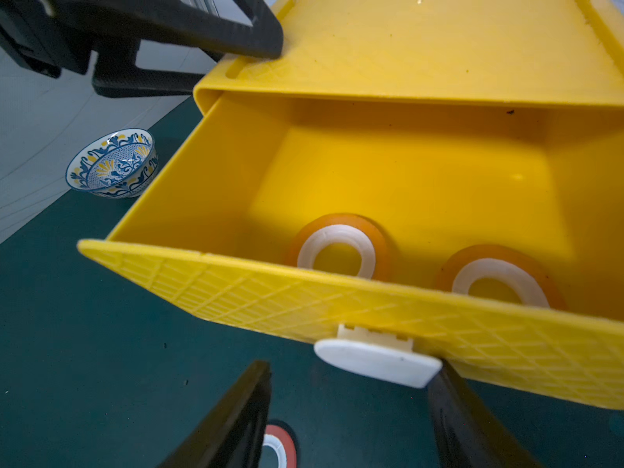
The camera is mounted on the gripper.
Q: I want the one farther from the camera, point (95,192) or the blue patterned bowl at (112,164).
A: the blue patterned bowl at (112,164)
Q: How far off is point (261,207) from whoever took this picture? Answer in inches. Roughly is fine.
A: 7 in
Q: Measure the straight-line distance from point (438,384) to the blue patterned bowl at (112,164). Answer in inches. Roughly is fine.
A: 21 in
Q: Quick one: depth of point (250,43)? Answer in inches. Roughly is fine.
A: 5 in
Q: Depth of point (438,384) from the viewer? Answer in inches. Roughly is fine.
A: 3 in
